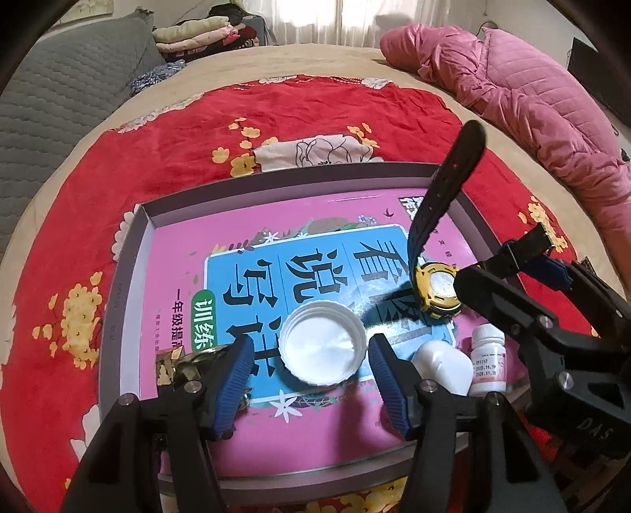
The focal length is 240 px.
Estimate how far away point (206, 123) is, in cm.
29.3
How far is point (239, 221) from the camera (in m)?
0.200
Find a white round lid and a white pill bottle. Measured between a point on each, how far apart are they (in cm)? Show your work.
White round lid: at (323, 344), depth ≈ 13.9 cm
White pill bottle: at (487, 339), depth ≈ 12.2 cm
Difference in the image plane ≈ 10.6 cm
Depth difference = 13.9 − 12.2 = 1.7 cm
Total distance = √(difference in the image plane² + depth difference²) = √(10.6² + 1.7²) = 10.7 cm
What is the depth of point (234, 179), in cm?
19.0
